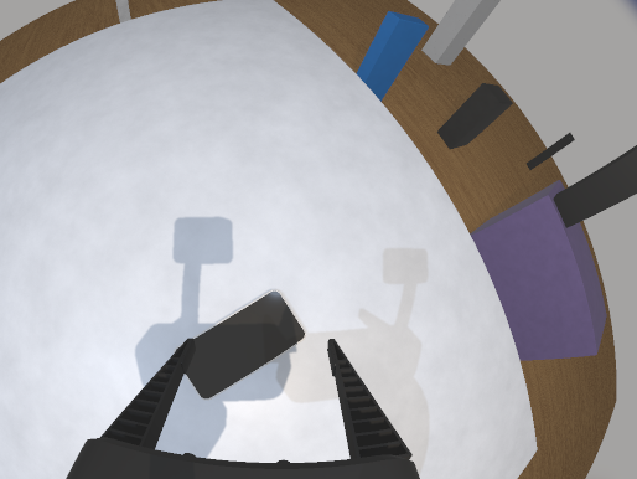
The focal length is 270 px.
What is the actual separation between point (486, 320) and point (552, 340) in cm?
132.0

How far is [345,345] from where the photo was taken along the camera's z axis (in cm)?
31.9

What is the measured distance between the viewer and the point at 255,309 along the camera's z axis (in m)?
0.294

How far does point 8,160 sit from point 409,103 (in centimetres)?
224.8

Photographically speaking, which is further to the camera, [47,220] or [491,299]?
[491,299]

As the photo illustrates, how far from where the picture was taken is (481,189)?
1.786 metres

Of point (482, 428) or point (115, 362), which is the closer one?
point (115, 362)

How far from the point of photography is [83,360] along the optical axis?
21.2 cm

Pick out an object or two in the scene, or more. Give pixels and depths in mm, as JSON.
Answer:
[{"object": "phone", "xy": [243, 344], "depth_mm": 277}]

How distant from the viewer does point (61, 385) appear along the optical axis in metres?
0.188

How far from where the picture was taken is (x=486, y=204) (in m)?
1.747

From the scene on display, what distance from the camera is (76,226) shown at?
259 mm

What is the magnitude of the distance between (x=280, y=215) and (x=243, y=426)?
267mm

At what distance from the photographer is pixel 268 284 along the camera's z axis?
31.7cm

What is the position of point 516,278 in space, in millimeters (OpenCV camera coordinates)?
(1127, 194, 1254)

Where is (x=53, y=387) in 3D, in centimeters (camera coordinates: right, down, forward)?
(-32.3, 18.0, 18.2)

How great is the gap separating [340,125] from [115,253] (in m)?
0.398

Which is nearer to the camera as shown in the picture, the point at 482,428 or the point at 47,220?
the point at 47,220
